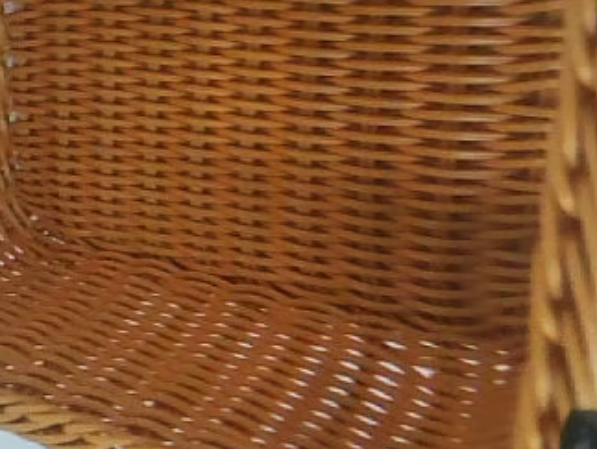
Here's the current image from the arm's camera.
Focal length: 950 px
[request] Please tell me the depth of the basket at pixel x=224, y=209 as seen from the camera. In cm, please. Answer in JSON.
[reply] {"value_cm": 32.2}
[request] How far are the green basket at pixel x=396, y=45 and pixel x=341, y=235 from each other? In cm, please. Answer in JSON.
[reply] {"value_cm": null}
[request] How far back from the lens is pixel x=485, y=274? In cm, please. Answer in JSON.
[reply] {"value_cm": 27.6}
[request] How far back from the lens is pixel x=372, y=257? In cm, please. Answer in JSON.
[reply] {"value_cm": 29.4}
